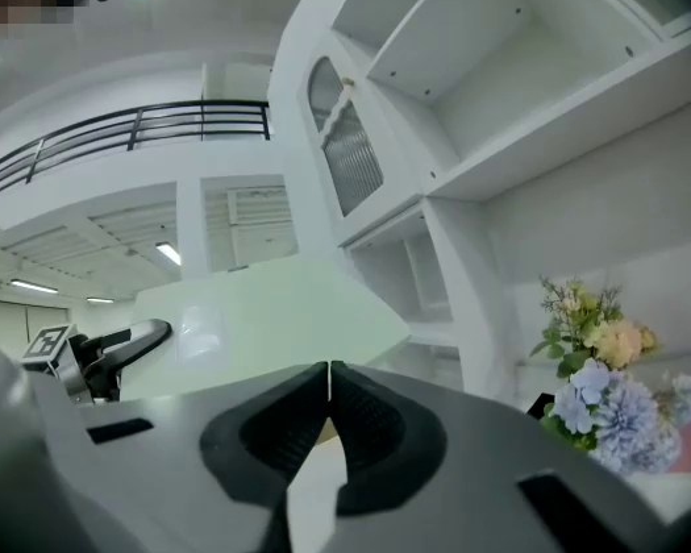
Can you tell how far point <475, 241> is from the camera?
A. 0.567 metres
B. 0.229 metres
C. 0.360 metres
C
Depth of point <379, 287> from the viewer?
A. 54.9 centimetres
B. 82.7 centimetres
A
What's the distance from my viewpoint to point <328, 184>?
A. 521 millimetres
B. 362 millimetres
A
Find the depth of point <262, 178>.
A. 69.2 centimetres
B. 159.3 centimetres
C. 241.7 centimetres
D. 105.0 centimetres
B
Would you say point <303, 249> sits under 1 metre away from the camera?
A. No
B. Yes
A
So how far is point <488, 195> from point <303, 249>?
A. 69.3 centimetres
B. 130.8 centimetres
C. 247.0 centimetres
B
